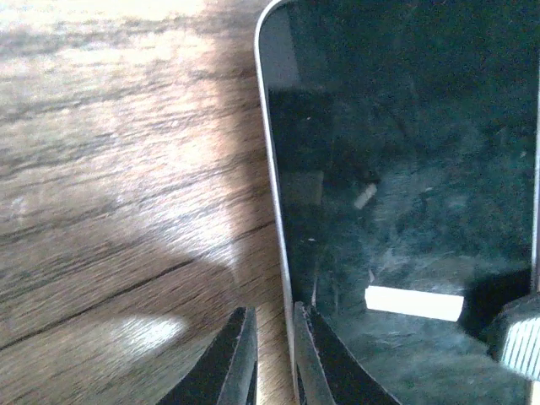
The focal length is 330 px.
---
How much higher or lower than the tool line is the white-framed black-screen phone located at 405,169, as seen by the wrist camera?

4.1 cm up

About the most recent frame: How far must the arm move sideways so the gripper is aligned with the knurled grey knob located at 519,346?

6.5 cm right

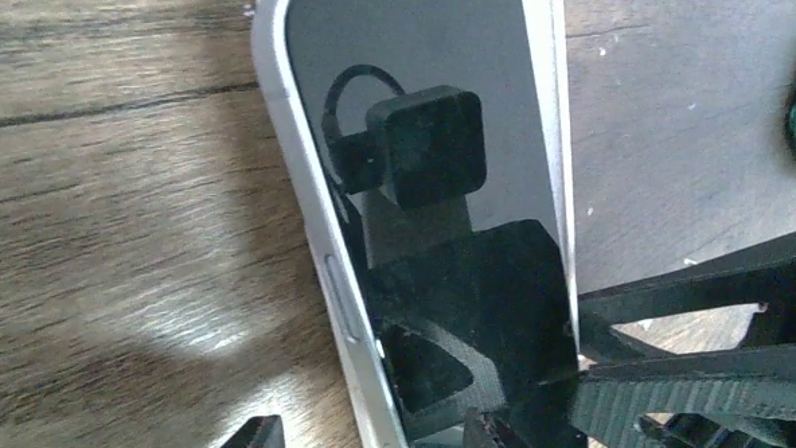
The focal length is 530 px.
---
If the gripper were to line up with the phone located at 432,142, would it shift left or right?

right

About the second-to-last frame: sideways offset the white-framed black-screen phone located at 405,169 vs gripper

3.7 cm right

